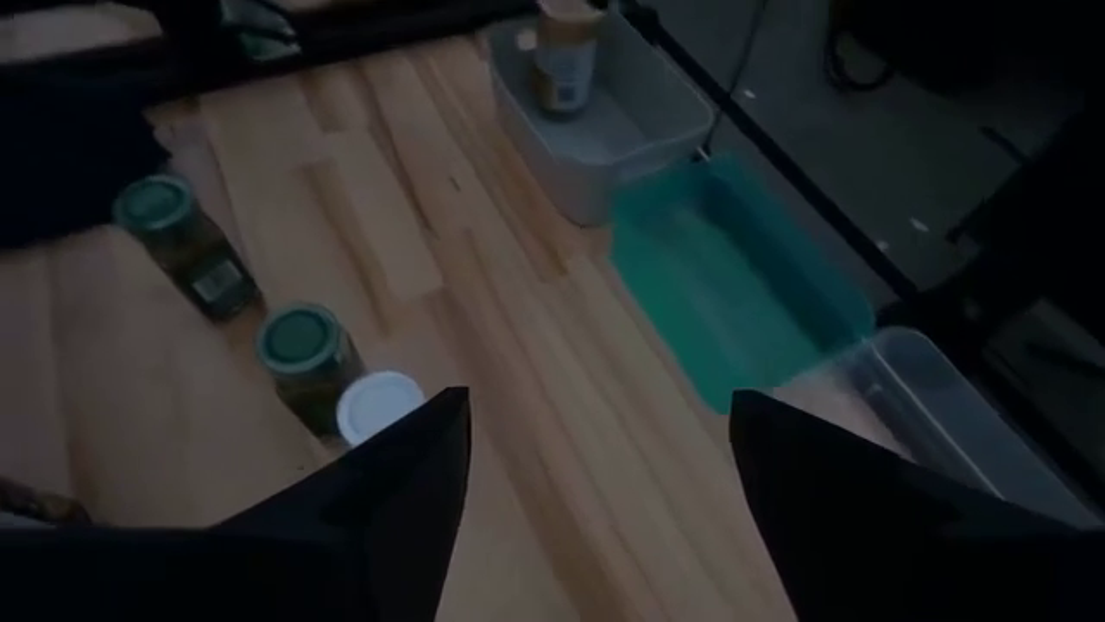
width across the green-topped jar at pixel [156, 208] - 4.3 cm
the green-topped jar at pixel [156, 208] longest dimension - 10.8 cm
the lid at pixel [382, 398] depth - 29.2 cm
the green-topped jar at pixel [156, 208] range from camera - 34.3 cm
